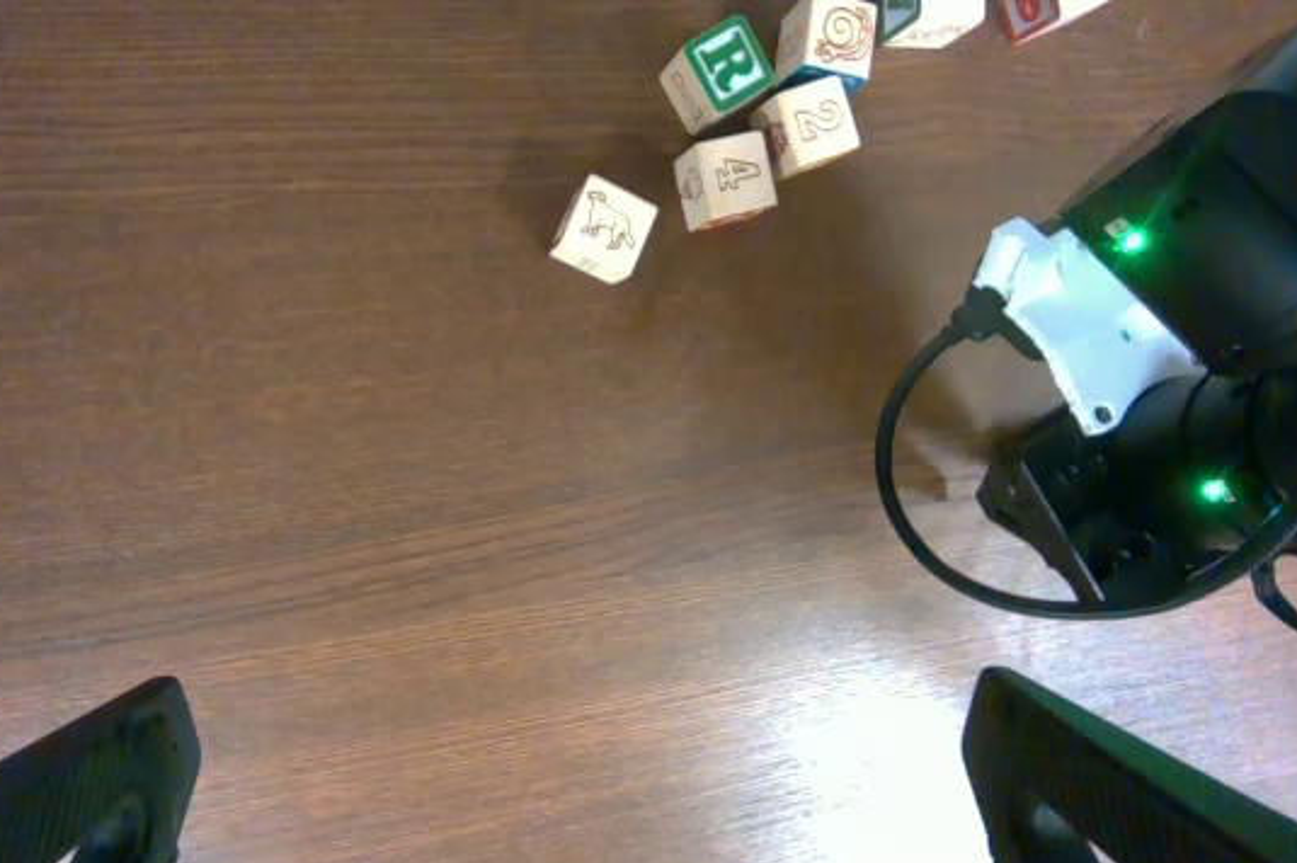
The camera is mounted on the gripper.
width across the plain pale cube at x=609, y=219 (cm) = 3.1
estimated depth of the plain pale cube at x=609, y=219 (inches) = 11.9
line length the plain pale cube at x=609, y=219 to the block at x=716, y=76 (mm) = 72
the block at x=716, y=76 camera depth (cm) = 30.8
